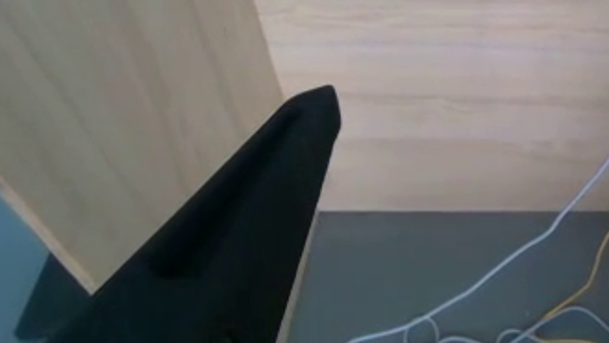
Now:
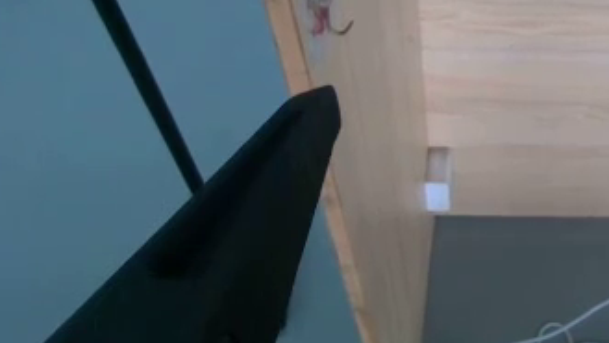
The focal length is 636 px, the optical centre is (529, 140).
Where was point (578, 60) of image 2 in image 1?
[425, 52]
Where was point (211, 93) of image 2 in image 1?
hidden
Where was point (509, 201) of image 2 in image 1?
[389, 195]
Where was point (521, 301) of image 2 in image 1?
[392, 294]
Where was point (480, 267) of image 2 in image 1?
[356, 261]
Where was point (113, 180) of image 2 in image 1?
hidden
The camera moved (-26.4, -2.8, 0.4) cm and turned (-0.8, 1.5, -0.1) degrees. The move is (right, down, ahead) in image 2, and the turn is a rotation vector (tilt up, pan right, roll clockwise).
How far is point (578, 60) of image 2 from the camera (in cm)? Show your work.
Match in image 1: (425, 52)
Lens distortion: small
Without the rotation = (425, 52) rotated by (0.8, -1.5, 0.1) degrees = (408, 42)
Shift in x = 408 - 578 = -170 px
Pixels from centre = 408 - 529 = -121 px
Depth = (focal length × move right - pixels from centre × move ahead) / shift = (636 × (-26.4) - (-121) × 0.4) / (-170) = (-16790.4 - (-48.4)) / (-170) = -16742 / (-170) = 98.5 cm
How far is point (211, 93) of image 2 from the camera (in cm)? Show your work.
Match in image 1: hidden, so can't triangulate
Depth ≈ 150.5 cm
